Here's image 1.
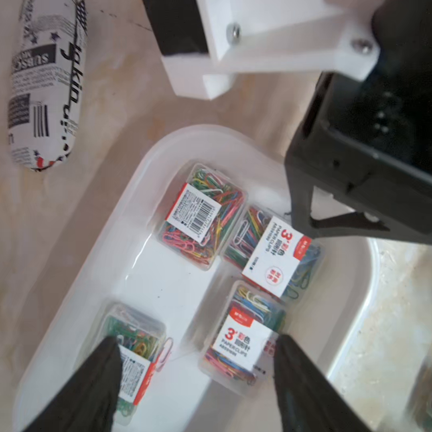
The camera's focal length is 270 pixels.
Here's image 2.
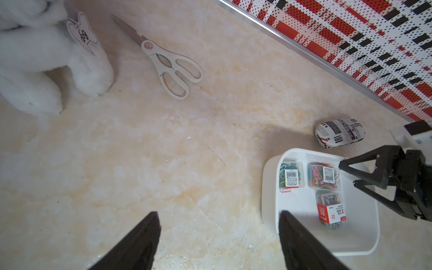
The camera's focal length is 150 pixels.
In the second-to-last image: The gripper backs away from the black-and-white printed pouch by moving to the right.
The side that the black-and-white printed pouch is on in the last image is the right.
